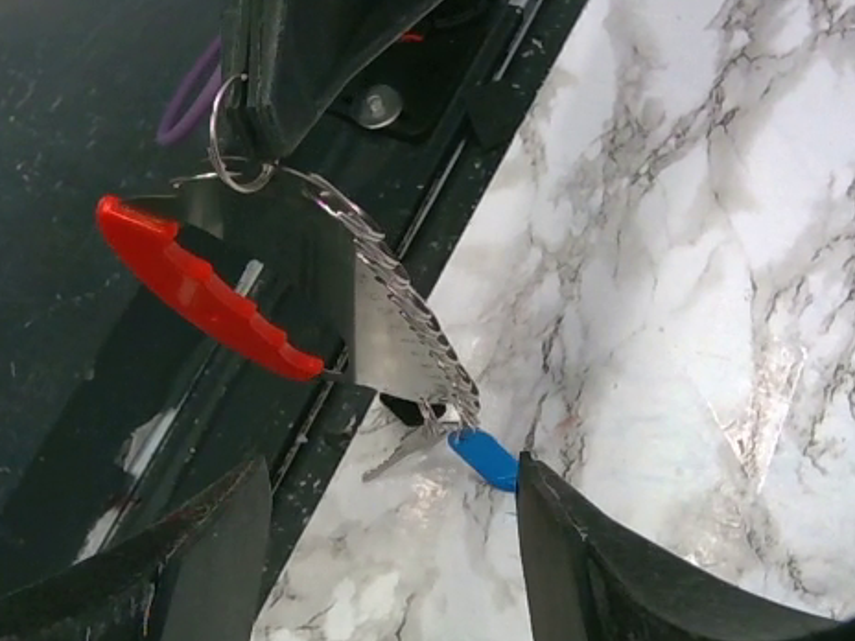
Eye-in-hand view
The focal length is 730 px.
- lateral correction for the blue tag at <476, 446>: Right
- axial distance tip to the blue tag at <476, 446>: 11.0 cm
